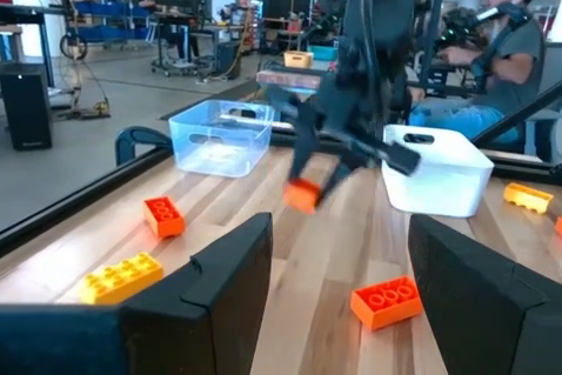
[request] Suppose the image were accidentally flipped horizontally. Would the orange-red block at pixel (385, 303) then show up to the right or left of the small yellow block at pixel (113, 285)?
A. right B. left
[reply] B
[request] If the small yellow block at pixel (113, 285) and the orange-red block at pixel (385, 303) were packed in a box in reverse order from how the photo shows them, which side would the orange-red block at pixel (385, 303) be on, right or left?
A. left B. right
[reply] A
